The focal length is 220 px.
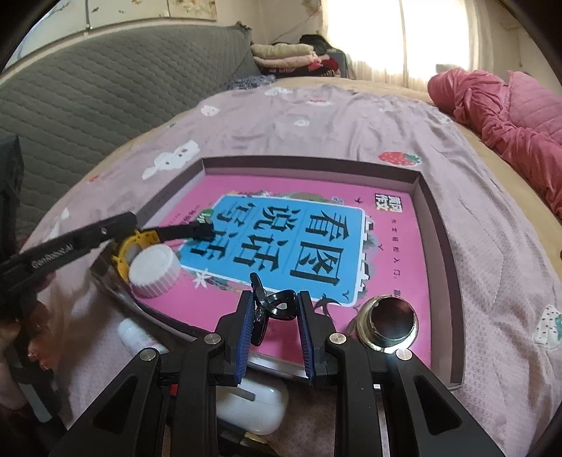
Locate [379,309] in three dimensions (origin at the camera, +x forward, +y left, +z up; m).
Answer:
(0.100, -0.053, -0.035)

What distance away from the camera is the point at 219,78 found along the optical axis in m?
1.005

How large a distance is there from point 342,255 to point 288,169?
0.143 metres

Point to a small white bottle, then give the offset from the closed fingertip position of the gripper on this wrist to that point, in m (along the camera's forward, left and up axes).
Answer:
(136, 334), offset (0.000, 0.109, -0.035)

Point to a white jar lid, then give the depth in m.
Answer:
(154, 268), 0.162 m

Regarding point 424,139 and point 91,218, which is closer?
point 91,218

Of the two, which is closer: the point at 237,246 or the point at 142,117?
the point at 237,246

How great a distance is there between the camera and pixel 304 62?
1.274 meters

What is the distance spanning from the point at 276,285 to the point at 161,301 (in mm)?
98

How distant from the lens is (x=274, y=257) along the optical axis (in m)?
0.179

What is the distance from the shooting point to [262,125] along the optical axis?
0.443 metres

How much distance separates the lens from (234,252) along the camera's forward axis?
188 millimetres

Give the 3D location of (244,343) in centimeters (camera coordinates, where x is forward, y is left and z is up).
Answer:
(8.0, 1.3, -4.1)

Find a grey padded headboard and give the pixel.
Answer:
(88, 98)

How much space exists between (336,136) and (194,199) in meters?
0.275

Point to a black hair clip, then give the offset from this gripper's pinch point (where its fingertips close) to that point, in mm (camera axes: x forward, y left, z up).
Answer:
(277, 304), offset (-10, 1, 1)

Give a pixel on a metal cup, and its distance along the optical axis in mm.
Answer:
(388, 323), 94 mm

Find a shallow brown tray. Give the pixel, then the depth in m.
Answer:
(435, 218), 0.157 m

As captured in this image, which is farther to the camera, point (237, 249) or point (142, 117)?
point (142, 117)

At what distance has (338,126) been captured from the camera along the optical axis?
0.388 metres

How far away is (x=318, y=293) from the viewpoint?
151 mm

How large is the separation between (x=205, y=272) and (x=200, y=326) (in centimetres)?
5.0

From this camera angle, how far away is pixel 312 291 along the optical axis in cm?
15.2
